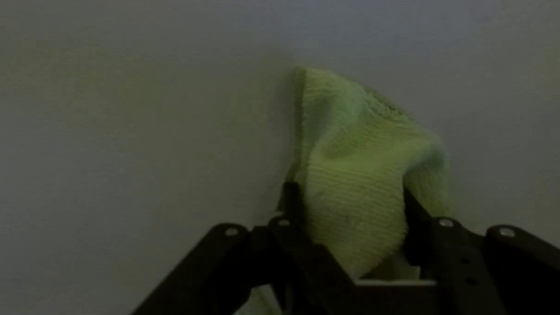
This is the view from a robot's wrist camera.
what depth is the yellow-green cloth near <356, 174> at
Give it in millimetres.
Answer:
About 144 mm
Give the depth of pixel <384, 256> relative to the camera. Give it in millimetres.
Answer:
About 143 mm
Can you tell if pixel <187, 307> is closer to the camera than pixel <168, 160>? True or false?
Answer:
True
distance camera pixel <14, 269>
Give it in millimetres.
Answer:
About 173 mm
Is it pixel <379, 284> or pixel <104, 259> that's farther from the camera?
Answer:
Pixel <104, 259>
